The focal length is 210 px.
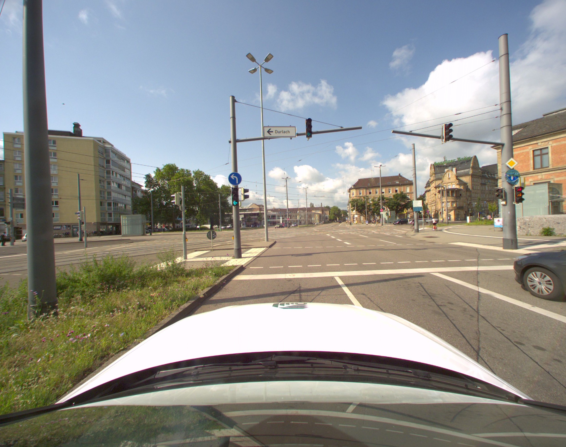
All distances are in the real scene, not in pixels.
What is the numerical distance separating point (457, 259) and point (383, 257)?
8.67 feet

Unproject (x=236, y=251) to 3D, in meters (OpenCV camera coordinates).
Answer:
(-2.96, 1.66, 12.38)

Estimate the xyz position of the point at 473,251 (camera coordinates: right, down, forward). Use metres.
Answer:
(9.22, 1.43, 10.47)

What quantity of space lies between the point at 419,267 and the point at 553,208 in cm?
2521

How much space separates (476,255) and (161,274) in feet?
40.9

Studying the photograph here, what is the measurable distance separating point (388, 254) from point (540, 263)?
18.8 ft

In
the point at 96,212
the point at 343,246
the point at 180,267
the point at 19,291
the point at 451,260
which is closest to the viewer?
the point at 19,291

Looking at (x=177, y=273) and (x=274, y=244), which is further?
(x=274, y=244)

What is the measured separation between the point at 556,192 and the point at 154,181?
266 feet

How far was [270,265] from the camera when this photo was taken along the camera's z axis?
7.90 metres

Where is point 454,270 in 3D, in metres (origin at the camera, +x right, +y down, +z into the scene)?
(5.20, 1.47, 6.59)

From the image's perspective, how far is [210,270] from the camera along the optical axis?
6105 mm

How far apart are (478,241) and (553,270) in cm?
1316

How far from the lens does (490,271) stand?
250 inches

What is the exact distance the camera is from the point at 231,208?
79.8 meters

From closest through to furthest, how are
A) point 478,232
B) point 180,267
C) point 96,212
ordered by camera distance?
1. point 180,267
2. point 478,232
3. point 96,212

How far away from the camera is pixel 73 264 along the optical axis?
9949 millimetres

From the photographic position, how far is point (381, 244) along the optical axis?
46.9 feet

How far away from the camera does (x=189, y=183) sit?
194 ft

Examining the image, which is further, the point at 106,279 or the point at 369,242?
the point at 369,242

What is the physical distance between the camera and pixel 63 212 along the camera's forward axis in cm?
4789

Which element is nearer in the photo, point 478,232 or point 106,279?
point 106,279

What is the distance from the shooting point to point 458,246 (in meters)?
12.5
